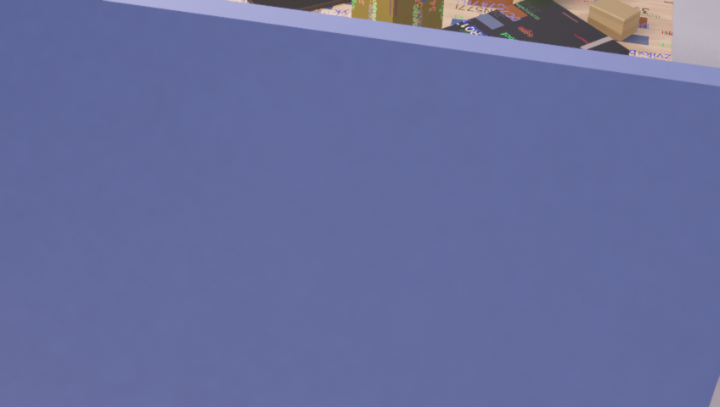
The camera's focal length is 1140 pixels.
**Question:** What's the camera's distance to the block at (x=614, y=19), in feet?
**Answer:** Approximately 4.7 feet.

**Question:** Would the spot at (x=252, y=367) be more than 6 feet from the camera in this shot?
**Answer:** No.

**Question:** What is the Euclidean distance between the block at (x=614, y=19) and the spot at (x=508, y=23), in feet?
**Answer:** 0.5 feet or so.

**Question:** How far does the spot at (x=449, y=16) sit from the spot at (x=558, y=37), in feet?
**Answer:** Around 0.5 feet.

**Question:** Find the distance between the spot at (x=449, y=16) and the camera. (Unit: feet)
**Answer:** The camera is 4.9 feet from the spot at (x=449, y=16).

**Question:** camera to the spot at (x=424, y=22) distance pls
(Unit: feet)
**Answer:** Maybe 3.9 feet.

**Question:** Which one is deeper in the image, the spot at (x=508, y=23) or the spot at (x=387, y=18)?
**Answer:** The spot at (x=508, y=23), by depth.

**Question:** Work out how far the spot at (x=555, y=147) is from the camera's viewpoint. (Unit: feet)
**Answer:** The spot at (x=555, y=147) sits about 2.3 feet away.

